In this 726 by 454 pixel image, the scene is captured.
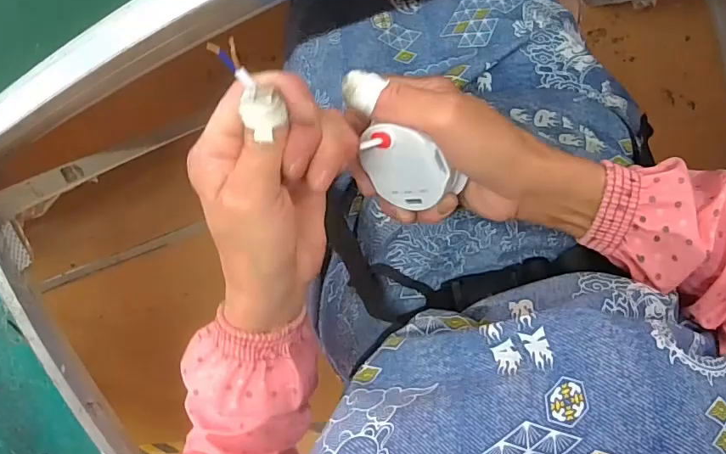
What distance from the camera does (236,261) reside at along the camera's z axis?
0.858 ft

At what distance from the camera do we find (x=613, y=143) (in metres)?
0.404

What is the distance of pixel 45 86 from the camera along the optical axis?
0.302 meters

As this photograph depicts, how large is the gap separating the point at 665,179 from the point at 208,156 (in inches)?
10.34

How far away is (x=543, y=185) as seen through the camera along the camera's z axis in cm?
28.6

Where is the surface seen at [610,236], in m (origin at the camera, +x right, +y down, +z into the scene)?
(0.154, 0.008, 0.299)

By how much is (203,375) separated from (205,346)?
1.9 cm

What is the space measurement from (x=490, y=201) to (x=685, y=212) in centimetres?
12.3

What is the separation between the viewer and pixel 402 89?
0.933 feet

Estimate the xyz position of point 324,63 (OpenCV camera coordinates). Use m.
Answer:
(-0.036, -0.157, 0.487)

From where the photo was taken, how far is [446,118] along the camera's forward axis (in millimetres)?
271

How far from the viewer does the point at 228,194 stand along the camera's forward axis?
0.247m

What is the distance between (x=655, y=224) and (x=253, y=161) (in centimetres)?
23.6

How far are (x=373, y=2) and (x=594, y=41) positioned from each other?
2.030 feet

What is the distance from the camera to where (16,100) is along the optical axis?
0.310 meters

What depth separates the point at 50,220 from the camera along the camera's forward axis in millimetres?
1146

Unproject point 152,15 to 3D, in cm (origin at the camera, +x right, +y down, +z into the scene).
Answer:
(-12.8, -13.0, 28.4)

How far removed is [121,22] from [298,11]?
238mm
